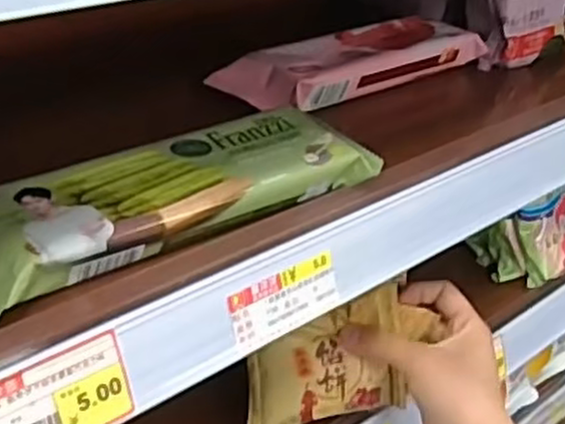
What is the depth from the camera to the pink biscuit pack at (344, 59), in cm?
51.9
